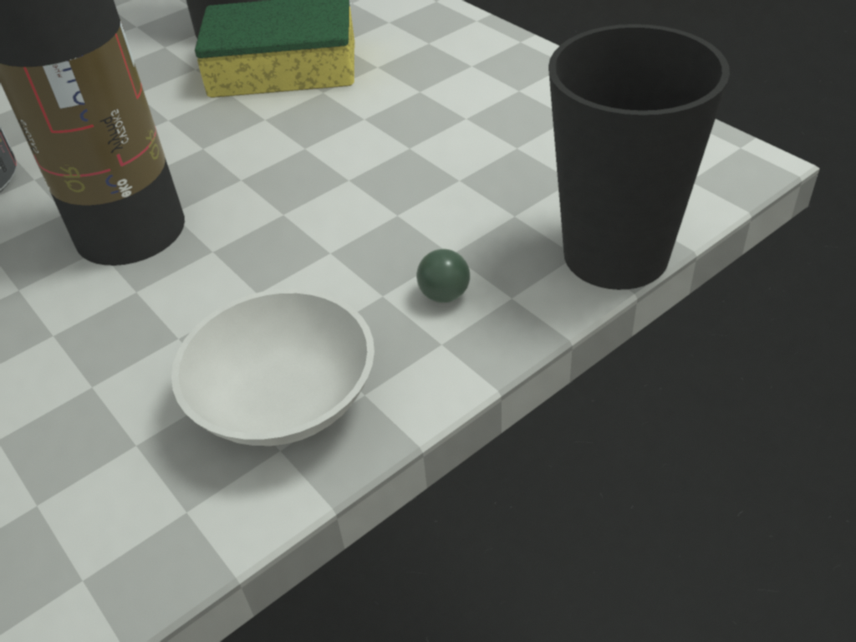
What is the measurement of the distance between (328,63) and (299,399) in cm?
26.6

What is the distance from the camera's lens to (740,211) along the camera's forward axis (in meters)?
0.463

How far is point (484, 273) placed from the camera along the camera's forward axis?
1.448ft

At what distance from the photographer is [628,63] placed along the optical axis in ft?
1.331

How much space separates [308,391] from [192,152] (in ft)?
0.711

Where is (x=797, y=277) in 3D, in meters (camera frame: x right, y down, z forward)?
(0.613, -0.073, 1.465)

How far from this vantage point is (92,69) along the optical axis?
1.290ft

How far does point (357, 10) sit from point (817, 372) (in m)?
0.968

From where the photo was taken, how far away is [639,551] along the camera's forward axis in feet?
3.708

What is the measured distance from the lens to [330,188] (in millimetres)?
500

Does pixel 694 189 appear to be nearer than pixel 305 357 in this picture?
No

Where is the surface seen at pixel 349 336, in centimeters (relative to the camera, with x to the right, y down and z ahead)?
(-3.5, 0.7, 39.2)

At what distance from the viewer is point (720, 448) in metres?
1.234

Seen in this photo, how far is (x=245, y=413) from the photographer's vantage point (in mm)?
382

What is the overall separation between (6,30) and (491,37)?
13.18 inches

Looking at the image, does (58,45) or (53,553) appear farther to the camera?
(58,45)

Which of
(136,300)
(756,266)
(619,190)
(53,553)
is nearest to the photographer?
(53,553)
